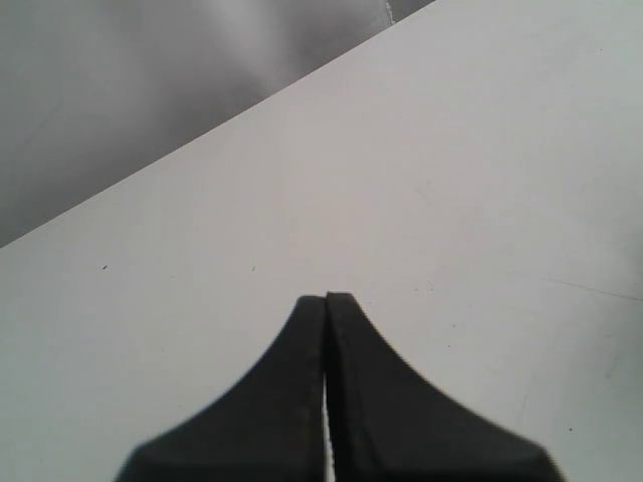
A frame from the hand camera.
Which one is farther, camera-wise: the spot at pixel [496, 36] or the spot at pixel [337, 285]?
=> the spot at pixel [496, 36]
So how far away from us is the spot at pixel [309, 119] in this picture? Measure in cm.
=> approx. 52.5 cm
Estimate the distance from the camera to the spot at pixel [138, 65]. Measure in cm.
=> approx. 61.6 cm
Tell me by how much the spot at pixel [145, 75] is farther from the camera than the spot at pixel [235, 296]. Measure in cm.
=> approx. 23.8 cm
i need the depth for the spot at pixel [161, 185]
Measure in cm.
=> approx. 55.4 cm
how far away is the spot at pixel [161, 185] from the spot at pixel [235, 296]
Measure in cm.
=> approx. 22.4 cm
